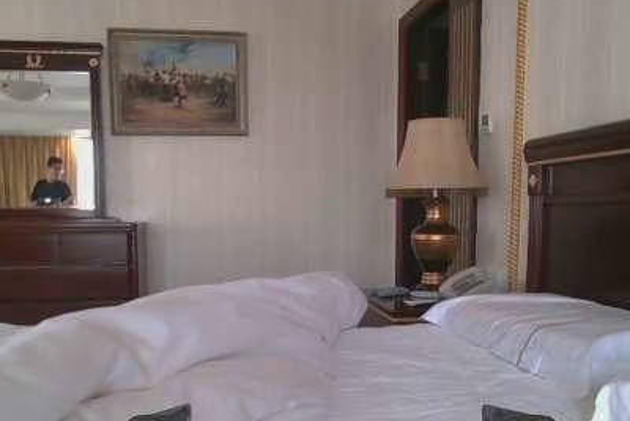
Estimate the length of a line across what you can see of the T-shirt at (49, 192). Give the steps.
Actual size ≈ 22.0 cm
Edge pixels: (32, 192), (71, 192)
Size in the image = 71 − 32 = 39 px
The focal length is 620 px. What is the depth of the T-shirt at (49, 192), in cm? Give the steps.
Depth = focal length × actual size ÷ size in the image = 620 × 22.0 ÷ 39 = 349.7 cm
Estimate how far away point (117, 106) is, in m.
3.58
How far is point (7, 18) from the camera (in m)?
3.44
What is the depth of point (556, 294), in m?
2.07
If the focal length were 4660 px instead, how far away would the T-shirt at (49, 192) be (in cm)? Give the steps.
Depth = focal length × actual size ÷ size in the image = 4660 × 22.0 ÷ 39 = 2628.7 cm
